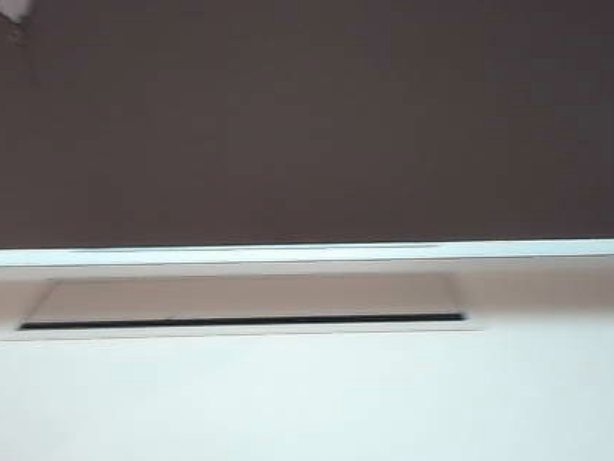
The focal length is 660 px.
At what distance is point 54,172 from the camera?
0.636m

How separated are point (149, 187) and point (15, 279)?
0.502ft

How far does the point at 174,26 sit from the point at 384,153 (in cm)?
21.8

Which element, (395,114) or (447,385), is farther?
(395,114)

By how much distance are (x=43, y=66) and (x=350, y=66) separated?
272mm

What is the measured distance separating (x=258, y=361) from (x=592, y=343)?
0.259 meters

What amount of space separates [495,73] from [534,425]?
0.326m

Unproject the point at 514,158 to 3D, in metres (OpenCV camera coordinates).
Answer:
(0.198, -0.069, 0.631)

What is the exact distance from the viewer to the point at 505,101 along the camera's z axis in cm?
61.0

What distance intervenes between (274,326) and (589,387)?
242 millimetres

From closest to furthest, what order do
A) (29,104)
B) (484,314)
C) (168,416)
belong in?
(168,416)
(484,314)
(29,104)

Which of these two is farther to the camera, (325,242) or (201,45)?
(325,242)

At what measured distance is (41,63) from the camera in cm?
60.0

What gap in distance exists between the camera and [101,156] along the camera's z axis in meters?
0.631

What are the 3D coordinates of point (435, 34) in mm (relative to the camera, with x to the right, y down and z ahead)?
(113, -172, 588)

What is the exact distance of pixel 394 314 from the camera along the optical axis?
55.9cm

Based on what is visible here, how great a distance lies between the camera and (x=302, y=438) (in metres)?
0.406

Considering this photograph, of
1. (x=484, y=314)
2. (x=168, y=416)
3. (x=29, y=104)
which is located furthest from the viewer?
(x=29, y=104)

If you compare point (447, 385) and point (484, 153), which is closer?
point (447, 385)

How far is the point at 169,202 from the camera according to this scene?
646 millimetres

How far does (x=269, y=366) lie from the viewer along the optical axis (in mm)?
485

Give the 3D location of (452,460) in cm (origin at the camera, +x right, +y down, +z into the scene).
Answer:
(8.6, 13.5, 38.3)

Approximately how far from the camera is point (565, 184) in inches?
25.19
